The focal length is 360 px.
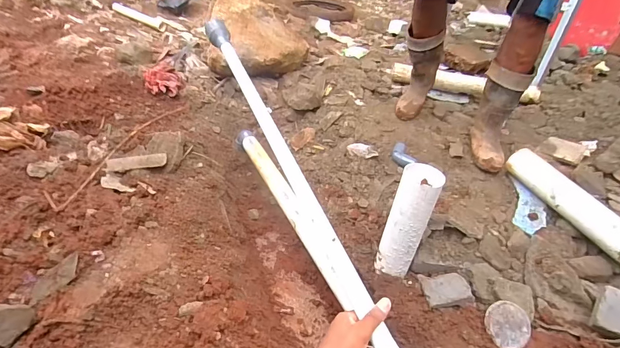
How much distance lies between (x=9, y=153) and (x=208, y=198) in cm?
59.9

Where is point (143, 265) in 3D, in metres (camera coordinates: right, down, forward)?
(-0.383, 0.210, 0.824)

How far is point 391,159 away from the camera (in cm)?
119.9

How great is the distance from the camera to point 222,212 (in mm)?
1037

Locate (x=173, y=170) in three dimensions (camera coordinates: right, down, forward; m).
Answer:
(-0.402, -0.011, 1.055)

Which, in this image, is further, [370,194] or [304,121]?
[304,121]

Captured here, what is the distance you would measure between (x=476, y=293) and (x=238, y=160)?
93.3cm

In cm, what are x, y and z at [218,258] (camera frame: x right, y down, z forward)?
(-22.9, 21.1, 89.5)

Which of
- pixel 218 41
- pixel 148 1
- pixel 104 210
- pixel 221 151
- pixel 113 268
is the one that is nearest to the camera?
pixel 113 268

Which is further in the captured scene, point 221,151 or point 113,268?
point 221,151

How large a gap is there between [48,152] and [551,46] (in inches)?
81.06

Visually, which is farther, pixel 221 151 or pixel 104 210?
pixel 221 151

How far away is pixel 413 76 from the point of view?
4.516ft

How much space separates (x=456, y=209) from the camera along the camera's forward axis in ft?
3.33

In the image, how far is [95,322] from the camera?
2.382 ft

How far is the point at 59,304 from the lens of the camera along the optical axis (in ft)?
2.45

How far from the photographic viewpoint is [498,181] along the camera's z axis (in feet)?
3.78

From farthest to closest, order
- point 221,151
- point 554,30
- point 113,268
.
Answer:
point 554,30, point 221,151, point 113,268

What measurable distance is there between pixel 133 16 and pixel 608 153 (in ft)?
7.72

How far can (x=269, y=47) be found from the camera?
64.31 inches

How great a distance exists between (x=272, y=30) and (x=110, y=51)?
29.56 inches

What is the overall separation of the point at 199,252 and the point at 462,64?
166.1 cm

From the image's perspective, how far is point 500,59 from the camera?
1.09 metres
